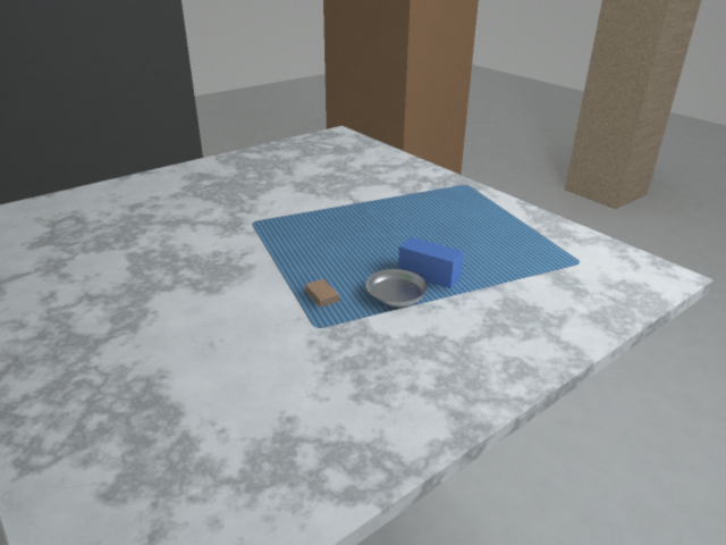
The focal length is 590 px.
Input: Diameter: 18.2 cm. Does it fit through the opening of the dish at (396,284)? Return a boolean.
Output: False
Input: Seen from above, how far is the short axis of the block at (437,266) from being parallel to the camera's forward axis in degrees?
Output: 31 deg.
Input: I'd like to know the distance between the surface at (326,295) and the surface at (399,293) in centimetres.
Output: 11.7 cm.
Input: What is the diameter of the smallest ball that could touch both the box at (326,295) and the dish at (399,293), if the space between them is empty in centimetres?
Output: 4.4 cm.
